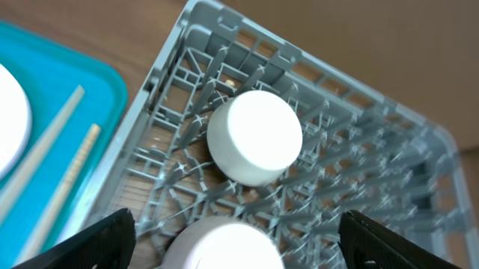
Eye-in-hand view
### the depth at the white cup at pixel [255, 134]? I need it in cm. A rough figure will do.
about 26 cm

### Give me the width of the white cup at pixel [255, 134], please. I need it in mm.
about 112 mm

